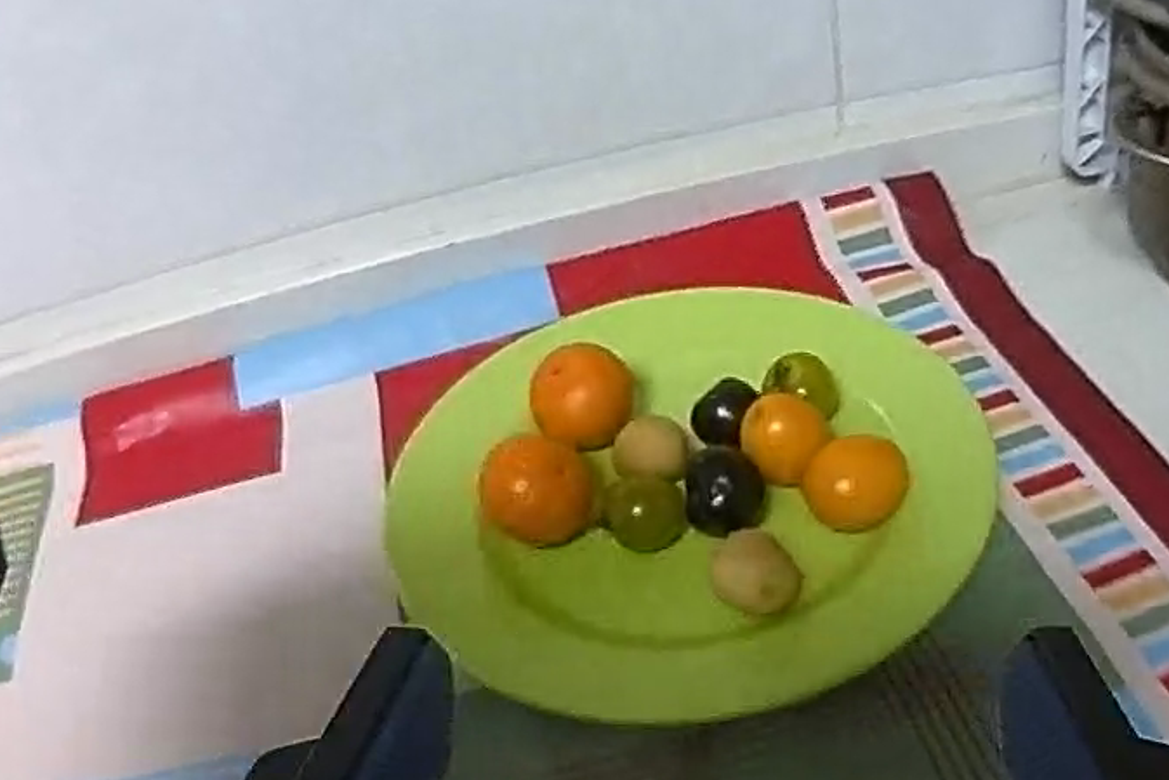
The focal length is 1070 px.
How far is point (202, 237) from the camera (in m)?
0.459
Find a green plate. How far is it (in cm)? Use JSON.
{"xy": [589, 631], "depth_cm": 33.7}
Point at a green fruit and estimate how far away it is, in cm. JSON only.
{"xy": [647, 513], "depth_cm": 36.4}
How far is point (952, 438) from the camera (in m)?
0.380
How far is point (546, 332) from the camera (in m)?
0.457
